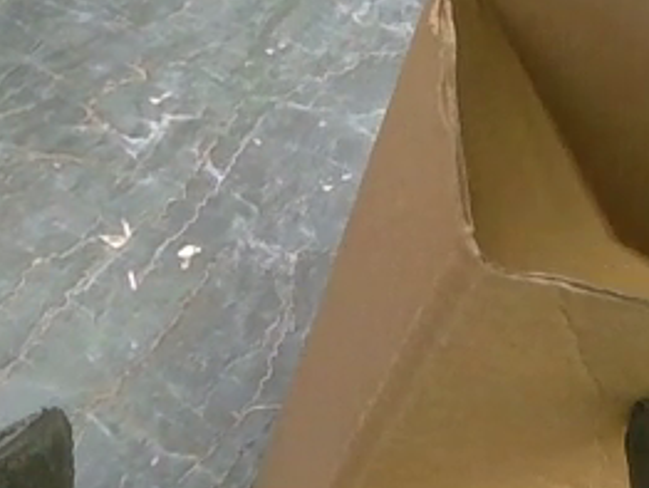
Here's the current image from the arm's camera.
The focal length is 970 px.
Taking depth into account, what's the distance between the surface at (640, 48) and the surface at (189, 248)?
234 mm.

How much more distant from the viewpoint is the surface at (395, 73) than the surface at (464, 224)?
305 mm.

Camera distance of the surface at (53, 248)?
326 mm.

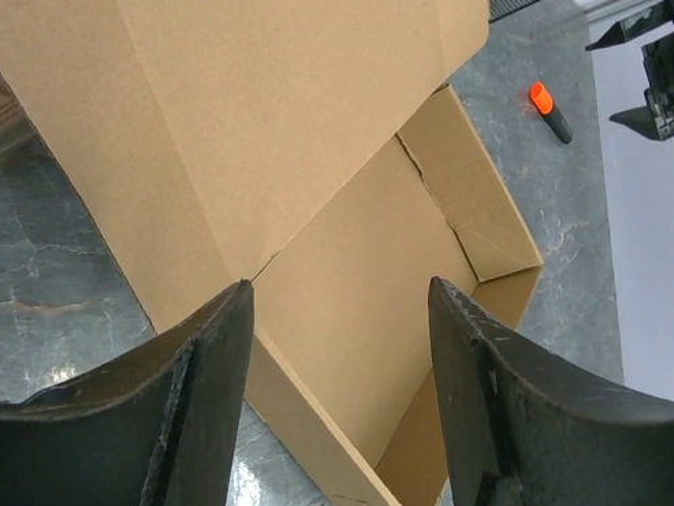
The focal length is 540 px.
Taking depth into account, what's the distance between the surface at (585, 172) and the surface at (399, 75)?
528 mm.

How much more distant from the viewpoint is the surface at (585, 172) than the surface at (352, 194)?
359 mm.

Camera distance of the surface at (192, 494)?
92 mm.

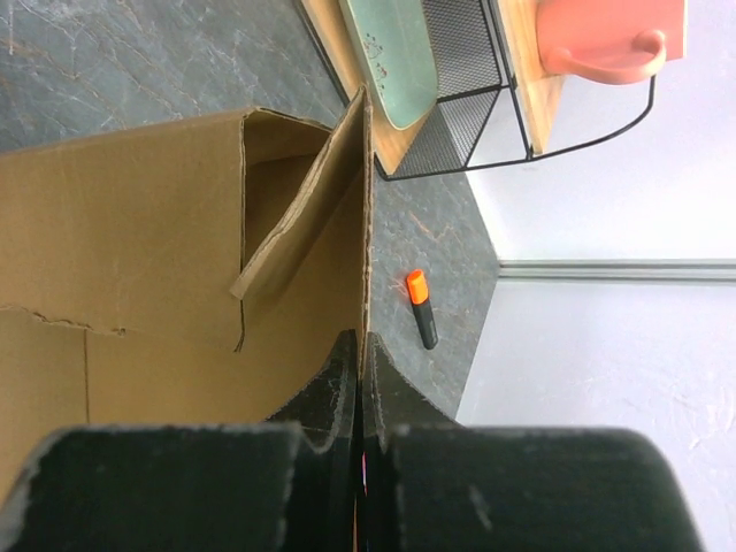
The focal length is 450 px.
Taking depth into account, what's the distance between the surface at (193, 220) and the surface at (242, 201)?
18 mm.

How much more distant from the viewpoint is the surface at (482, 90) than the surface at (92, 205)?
387 mm.

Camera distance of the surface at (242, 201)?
109 mm.

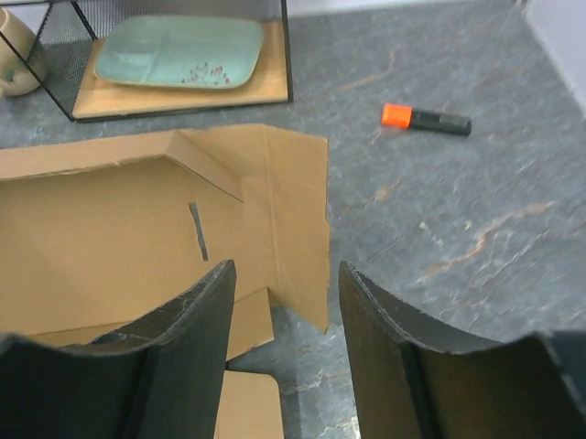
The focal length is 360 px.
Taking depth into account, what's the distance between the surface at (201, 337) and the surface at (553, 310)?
365 mm.

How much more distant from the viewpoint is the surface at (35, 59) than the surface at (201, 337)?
385 mm.

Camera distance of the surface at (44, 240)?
291 mm.

